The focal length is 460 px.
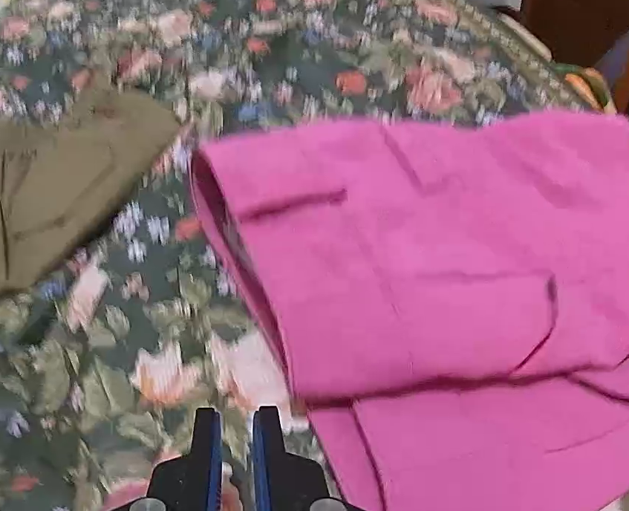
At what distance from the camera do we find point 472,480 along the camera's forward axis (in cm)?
13.8

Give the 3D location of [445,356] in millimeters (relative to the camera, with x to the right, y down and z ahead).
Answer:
(48, 35, 156)

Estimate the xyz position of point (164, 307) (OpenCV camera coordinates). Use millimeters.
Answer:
(-75, 26, 219)

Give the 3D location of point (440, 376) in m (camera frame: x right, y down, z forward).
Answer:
(0.046, 0.042, 0.155)

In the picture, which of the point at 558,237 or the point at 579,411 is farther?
the point at 558,237

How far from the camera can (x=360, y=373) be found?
15.2 centimetres

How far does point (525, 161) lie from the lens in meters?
0.287

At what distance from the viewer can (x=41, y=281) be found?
0.320 meters

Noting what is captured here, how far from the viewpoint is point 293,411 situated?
16.3cm

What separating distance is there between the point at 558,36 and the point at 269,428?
2472 mm

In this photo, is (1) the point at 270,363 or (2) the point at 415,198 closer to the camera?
(1) the point at 270,363

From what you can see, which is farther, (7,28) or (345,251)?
(7,28)

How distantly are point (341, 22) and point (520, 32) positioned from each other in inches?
9.70

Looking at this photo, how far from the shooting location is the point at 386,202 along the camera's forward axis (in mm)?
204

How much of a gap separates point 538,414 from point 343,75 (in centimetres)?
30.9

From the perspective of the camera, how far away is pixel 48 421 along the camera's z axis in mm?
228

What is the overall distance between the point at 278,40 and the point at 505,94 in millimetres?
214

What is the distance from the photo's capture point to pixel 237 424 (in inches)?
6.47

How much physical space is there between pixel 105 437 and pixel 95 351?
0.048 metres

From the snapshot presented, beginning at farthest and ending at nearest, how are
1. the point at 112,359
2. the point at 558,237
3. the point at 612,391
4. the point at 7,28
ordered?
the point at 7,28
the point at 558,237
the point at 112,359
the point at 612,391

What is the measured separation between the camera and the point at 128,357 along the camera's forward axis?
7.79 inches

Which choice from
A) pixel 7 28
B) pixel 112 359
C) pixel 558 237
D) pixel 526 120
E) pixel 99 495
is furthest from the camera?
pixel 7 28

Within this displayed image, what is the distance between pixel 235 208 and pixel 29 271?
0.244 m
